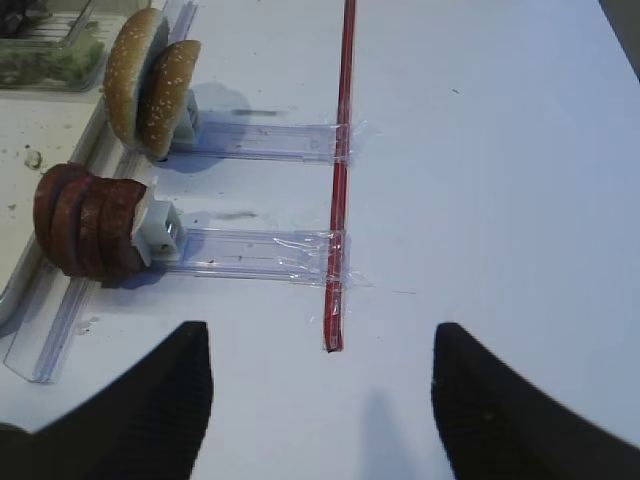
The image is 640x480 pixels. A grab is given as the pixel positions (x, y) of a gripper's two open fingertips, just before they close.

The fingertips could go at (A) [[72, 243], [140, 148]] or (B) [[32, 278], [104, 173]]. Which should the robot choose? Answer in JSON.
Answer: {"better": "B", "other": "finger_hits_object"}

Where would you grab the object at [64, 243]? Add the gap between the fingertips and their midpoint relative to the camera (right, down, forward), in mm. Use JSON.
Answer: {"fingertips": [[37, 267], [177, 195]], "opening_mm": 90, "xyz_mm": [-131, 3, 304]}

